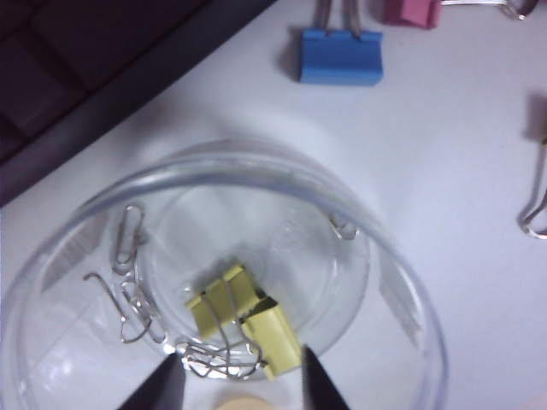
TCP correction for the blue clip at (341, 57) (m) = 0.03 right; 0.06 up
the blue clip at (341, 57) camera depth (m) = 0.12
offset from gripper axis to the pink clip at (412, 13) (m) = 0.05 right; 0.07 up
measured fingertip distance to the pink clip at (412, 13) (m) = 0.11
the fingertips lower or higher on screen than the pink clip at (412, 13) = lower
